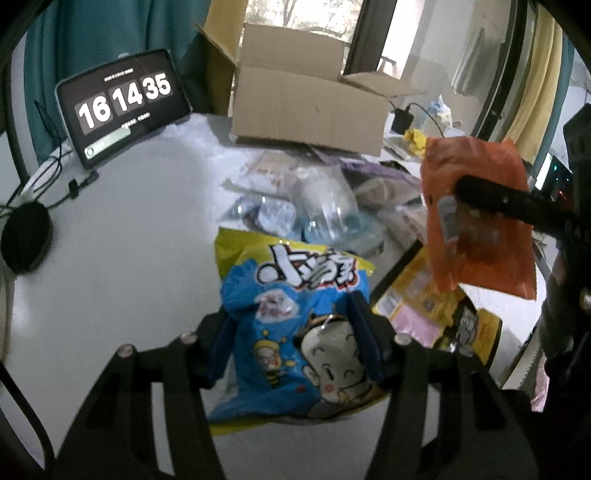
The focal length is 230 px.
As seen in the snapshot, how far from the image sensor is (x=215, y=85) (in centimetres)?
38.8

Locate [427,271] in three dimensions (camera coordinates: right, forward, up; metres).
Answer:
(0.133, 0.195, -0.033)

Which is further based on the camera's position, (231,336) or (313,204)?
(313,204)

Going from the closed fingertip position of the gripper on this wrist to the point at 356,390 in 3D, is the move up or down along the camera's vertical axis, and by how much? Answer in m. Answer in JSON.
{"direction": "down", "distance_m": 0.026}

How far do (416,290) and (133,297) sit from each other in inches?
9.59

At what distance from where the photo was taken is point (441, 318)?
0.165 metres

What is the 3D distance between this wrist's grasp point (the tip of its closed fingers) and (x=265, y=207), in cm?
9.5

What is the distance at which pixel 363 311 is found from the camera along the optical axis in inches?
3.52

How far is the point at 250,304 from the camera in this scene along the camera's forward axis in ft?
0.297

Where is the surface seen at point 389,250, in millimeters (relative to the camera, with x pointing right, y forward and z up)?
(105, 234, -14)

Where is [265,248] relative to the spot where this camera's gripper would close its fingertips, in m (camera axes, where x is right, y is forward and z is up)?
(-0.014, -0.023, 0.030)

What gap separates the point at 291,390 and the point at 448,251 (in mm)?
145

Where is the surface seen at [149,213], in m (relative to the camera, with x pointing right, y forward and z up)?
(-0.152, 0.202, 0.027)

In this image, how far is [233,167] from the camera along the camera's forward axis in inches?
11.30

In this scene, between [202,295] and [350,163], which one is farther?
[350,163]

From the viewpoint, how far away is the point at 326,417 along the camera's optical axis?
0.230 ft

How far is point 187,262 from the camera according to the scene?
0.580 feet

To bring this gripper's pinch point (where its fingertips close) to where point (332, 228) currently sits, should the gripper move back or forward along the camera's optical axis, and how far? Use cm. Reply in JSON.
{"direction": "forward", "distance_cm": 6.9}

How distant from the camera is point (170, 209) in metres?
0.213

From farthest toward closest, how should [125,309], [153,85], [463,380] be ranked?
1. [153,85]
2. [125,309]
3. [463,380]

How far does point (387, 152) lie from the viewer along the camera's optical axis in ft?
1.509

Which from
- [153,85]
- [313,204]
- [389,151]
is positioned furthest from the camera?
[389,151]

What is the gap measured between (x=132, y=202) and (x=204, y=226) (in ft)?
0.325

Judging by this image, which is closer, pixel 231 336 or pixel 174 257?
pixel 231 336

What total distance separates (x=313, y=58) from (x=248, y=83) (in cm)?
31.2

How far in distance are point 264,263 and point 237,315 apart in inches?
1.07

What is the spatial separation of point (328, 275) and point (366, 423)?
0.390 ft
